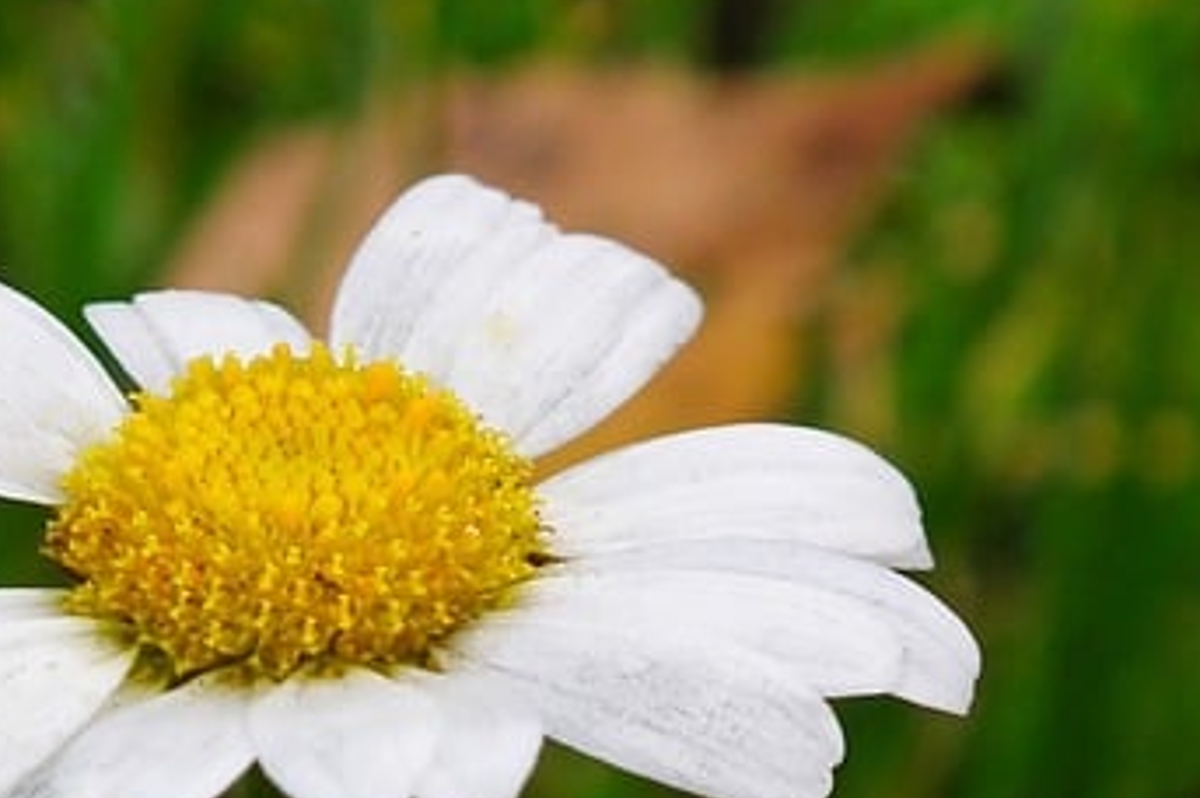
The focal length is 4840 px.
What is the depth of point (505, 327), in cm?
18.3
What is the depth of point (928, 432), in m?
0.30
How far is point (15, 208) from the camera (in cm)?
30.6
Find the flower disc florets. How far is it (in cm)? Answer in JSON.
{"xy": [295, 519], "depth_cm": 16.2}
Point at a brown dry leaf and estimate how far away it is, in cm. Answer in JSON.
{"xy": [613, 180], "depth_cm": 30.4}
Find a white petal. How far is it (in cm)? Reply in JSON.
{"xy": [781, 614], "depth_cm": 15.3}
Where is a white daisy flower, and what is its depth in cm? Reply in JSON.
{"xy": [309, 565], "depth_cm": 16.0}
